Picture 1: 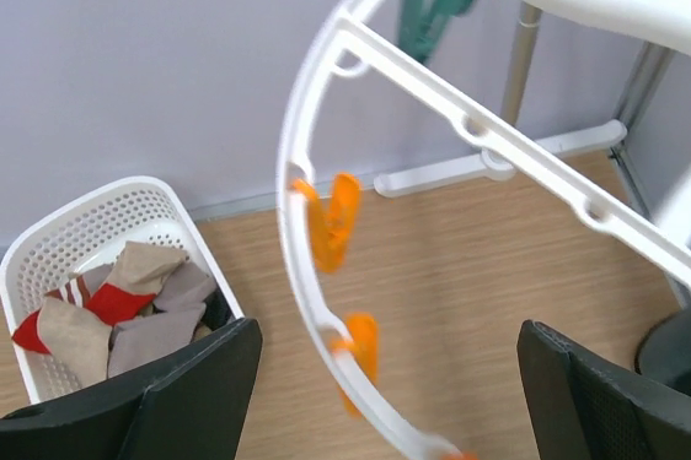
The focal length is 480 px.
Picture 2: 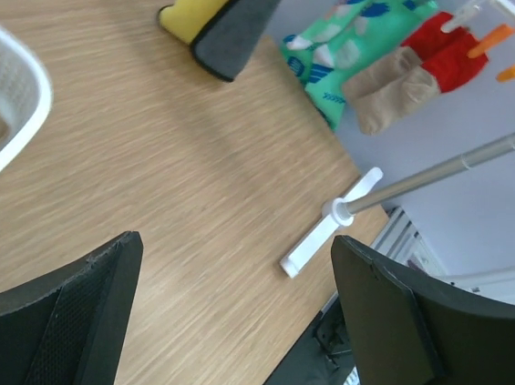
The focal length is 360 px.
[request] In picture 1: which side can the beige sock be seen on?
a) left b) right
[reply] a) left
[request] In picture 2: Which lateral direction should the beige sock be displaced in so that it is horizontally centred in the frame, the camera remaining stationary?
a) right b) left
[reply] b) left
